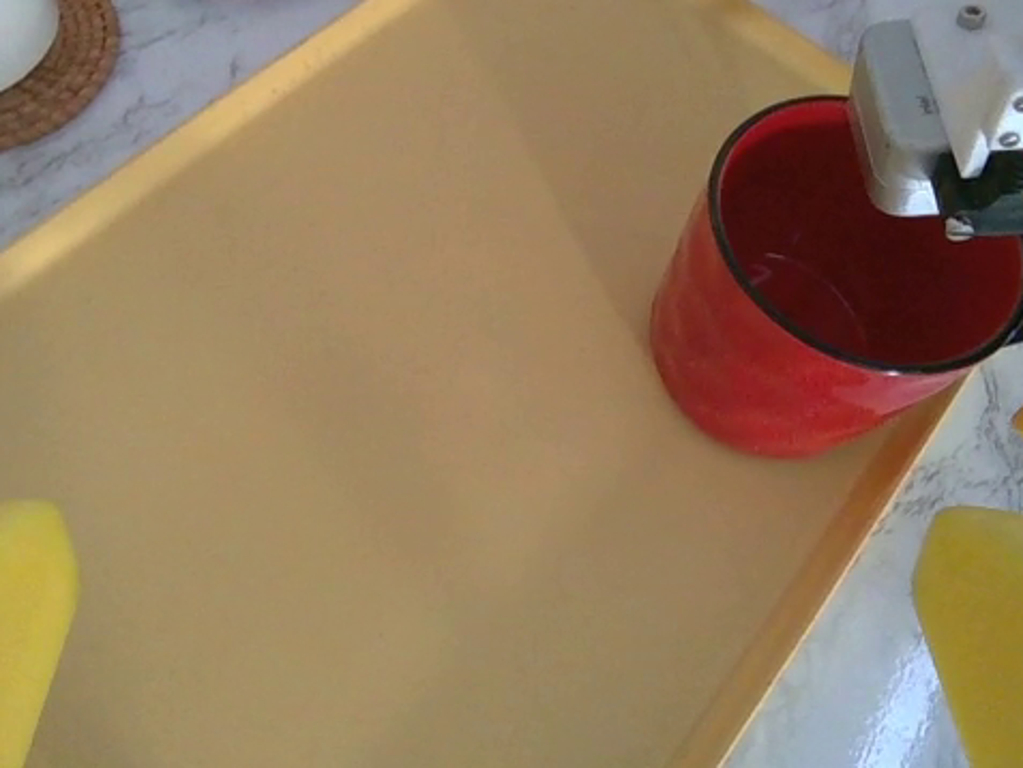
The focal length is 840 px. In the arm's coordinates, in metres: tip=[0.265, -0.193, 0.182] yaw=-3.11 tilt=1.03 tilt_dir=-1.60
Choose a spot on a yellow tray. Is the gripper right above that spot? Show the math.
Yellow tray: at (342, 423)
Where the gripper would land: (439, 671)
Gap right in the image ≈ -0.035 m
Gap up in the image ≈ 0.072 m
Image right, in the arm's axes = (cos(yaw), sin(yaw)) = (cos(-3.11), sin(-3.11)) = (-1.000, -0.032)
Image up, in the arm's axes = (-sin(yaw), cos(yaw)) = (0.032, -1.000)
Move = gap right · image right + gap up · image up = -0.035 · (-1.000, -0.032) + 0.072 · (0.032, -1.000) = (0.037, -0.071) m
Target = tip + move = (0.265, -0.193) + (0.037, -0.071) = (0.302, -0.264) m
Distance to move = √(0.037² + (-0.071)²) = 0.080 m
Lined up (within 0.02 m)? 0.080 ≥ 0.02, so no
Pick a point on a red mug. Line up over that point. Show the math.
Red mug: at (811, 294)
Where the gripper would land: (439, 671)
Gap right in the image ≈ 0.128 m
Gap up in the image ≈ 0.125 m
Image right, in the arm's axes = (cos(yaw), sin(yaw)) = (cos(-3.11), sin(-3.11)) = (-1.000, -0.032)
Image up, in the arm's axes = (-sin(yaw), cos(yaw)) = (0.032, -1.000)
Move = gap right · image right + gap up · image up = 0.128 · (-1.000, -0.032) + 0.125 · (0.032, -1.000) = (-0.124, -0.129) m
Target = tip + move = (0.265, -0.193) + (-0.124, -0.129) = (0.141, -0.322) m
Distance to move = √((-0.124)² + (-0.129)²) = 0.179 m
Already lined up (within 0.02 m)? 0.179 ≥ 0.02, so no
